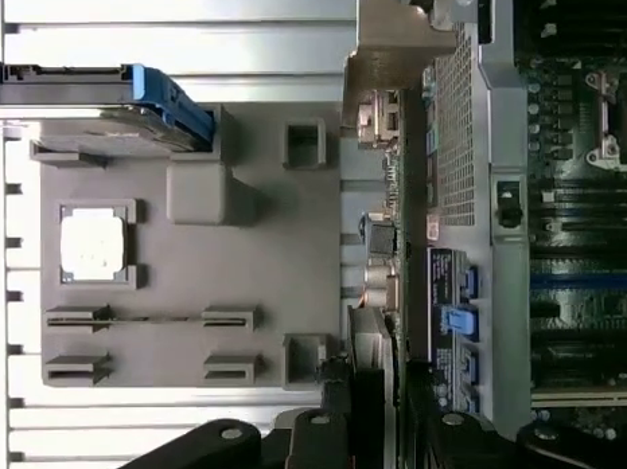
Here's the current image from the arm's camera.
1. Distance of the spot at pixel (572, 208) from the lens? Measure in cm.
around 36.1 centimetres
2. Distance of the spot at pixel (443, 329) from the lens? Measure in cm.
around 37.1 centimetres
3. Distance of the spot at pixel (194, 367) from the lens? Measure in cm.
around 39.0 centimetres
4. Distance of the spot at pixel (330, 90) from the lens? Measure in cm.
around 39.0 centimetres
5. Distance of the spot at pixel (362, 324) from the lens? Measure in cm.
around 15.1 centimetres
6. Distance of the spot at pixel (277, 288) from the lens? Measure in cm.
around 38.9 centimetres
